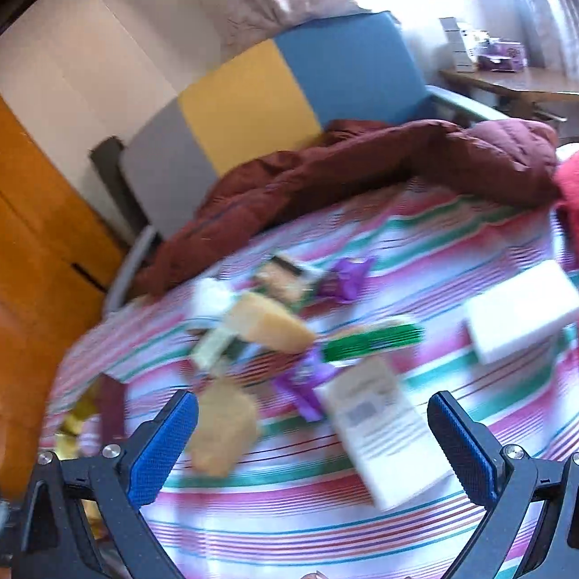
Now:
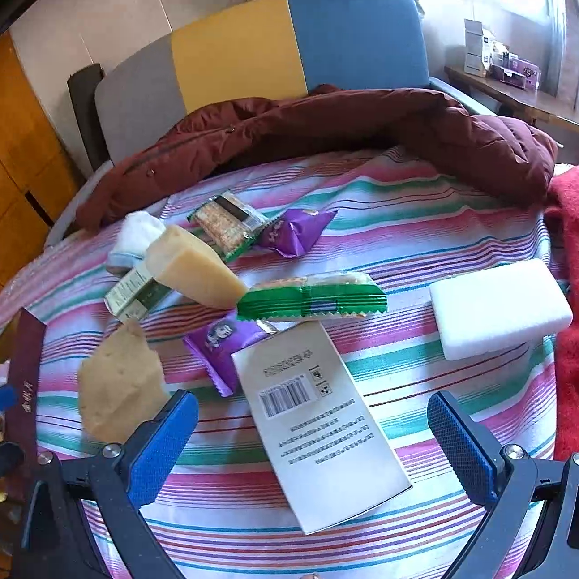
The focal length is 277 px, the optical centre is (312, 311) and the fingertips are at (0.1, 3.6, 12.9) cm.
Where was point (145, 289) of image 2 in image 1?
[228, 346]
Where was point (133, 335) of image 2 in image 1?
[228, 384]
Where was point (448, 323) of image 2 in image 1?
[480, 335]
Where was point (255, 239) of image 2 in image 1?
[314, 291]
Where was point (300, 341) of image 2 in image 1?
[367, 370]
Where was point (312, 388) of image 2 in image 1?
[379, 403]
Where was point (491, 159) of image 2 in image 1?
[495, 174]
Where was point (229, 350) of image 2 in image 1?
[312, 385]
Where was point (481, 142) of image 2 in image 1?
[483, 161]
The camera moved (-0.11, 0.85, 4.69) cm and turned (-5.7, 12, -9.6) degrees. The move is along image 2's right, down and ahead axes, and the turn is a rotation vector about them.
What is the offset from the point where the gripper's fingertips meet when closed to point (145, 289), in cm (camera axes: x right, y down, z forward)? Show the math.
In image 1: (228, 346)
Lens distortion: too large to triangulate
Estimated depth: about 20.7 cm
Right of the camera: about -14.5 cm
Down from the camera: about -1.8 cm
From the fingertips = (right, down, depth) - fingertips = (-14.5, -1.8, 20.7) - (0.1, 3.6, 12.9) = (-14.6, -5.4, 7.8) cm
Between the fingers? no
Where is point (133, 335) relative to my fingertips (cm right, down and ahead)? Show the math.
In image 1: (228, 384)
Lens distortion: too large to triangulate
Estimated depth: about 16.5 cm
Right of the camera: about -12.6 cm
Down from the camera: about 1.7 cm
From the fingertips = (right, down, depth) - fingertips = (-12.6, 1.7, 16.5) - (0.1, 3.6, 12.9) = (-12.7, -1.9, 3.6) cm
Between the fingers? no
